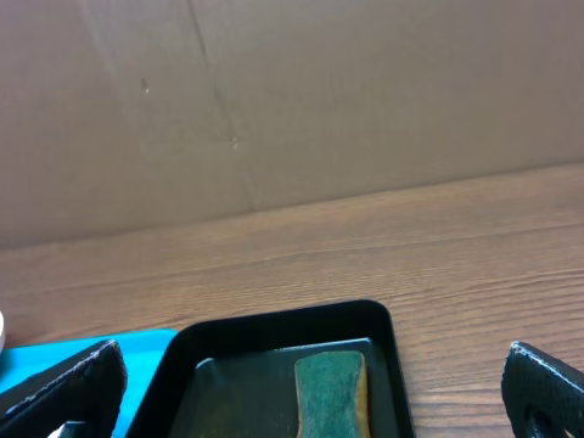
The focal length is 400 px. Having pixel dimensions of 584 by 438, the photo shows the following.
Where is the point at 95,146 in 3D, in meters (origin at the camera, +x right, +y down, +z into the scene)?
(-0.312, -0.115, 0.641)

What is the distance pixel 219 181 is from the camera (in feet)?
2.117

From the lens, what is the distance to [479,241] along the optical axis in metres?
0.437

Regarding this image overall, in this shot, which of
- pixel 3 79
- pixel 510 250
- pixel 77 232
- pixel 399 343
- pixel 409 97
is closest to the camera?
pixel 399 343

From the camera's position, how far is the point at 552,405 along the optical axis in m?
0.074

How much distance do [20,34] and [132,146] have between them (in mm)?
206

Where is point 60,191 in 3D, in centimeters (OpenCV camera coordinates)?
(-39.6, -4.7, 69.2)

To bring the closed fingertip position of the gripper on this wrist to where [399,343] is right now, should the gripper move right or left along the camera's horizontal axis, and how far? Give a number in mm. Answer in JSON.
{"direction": "right", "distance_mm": 88}

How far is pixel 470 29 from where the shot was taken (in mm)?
497

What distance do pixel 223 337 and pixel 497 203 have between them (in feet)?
1.259

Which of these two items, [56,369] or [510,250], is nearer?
[56,369]

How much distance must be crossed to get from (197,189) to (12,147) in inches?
12.17

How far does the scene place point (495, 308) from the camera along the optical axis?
341 mm

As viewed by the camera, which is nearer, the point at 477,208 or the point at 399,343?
the point at 399,343

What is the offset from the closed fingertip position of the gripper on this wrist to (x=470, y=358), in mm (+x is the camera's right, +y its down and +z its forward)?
(135, 75, 206)

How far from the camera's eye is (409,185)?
2.004 ft

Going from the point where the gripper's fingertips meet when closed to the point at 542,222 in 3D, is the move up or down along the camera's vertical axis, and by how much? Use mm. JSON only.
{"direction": "up", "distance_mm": 31}

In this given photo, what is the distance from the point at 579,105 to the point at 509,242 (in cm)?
26.5

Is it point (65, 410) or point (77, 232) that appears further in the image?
point (77, 232)

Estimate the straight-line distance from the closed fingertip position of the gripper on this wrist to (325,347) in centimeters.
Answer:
26.0

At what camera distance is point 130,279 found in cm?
54.7

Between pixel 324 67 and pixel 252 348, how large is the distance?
38.3 cm

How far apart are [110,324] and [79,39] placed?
39.5 centimetres

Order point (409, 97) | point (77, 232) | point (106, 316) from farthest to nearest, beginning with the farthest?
point (77, 232) > point (409, 97) > point (106, 316)

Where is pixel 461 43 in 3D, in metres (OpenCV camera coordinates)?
(0.224, -0.232, 0.506)

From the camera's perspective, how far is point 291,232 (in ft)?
1.845

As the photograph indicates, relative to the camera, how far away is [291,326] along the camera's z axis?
1.127ft
